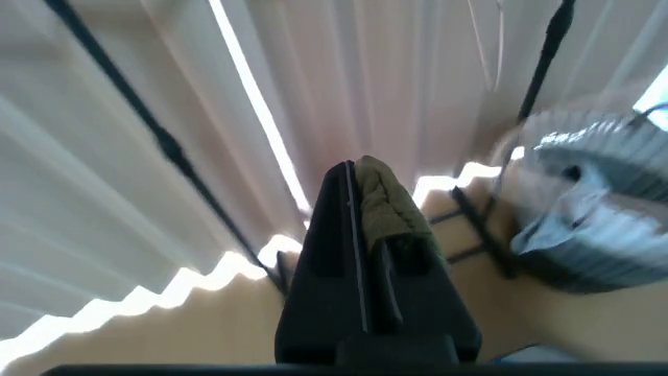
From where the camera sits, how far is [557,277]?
3.370 ft

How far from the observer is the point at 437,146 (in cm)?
117.2

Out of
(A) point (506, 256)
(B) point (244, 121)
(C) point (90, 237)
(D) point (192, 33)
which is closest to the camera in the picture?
(D) point (192, 33)

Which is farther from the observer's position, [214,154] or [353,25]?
[214,154]

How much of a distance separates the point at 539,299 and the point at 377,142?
732mm

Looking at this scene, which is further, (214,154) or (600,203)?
(214,154)

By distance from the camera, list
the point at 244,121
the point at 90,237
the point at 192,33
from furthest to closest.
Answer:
the point at 90,237
the point at 244,121
the point at 192,33

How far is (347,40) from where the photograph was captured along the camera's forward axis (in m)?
0.741

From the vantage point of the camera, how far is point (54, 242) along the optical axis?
3.111 feet

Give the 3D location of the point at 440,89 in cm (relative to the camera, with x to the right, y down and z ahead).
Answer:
(31.4, -27.8, 96.2)

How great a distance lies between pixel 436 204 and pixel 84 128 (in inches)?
44.92

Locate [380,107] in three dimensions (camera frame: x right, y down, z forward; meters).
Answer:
(0.139, -0.222, 0.939)

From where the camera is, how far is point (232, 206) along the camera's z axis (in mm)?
1068

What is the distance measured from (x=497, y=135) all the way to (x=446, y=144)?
7.98 inches

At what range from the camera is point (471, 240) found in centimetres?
123.7

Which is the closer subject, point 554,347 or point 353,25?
point 353,25

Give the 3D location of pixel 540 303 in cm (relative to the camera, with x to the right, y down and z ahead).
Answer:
(67.8, 37.4, 108.7)

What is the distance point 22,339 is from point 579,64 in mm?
2217

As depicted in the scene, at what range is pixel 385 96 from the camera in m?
0.916

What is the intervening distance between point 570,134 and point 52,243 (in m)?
1.501

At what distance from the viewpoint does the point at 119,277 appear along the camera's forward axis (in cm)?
116.6

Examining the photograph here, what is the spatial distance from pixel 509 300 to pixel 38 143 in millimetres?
1343

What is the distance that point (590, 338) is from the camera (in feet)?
3.330
